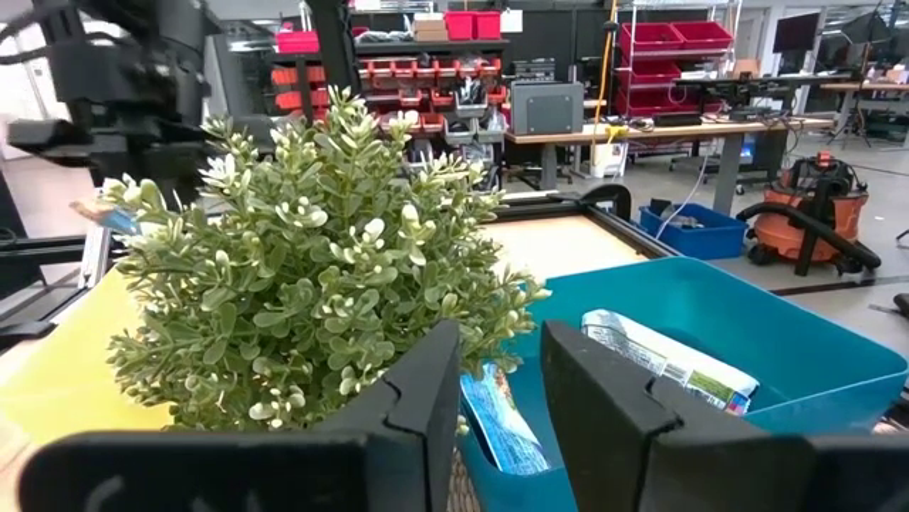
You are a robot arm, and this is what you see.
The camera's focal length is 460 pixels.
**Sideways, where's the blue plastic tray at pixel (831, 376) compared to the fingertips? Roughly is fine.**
Right: 0.24 metres.

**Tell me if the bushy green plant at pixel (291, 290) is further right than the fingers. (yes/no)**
No.

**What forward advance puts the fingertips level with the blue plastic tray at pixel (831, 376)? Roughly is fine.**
0.16 metres.

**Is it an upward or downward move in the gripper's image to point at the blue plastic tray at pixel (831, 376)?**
Down.

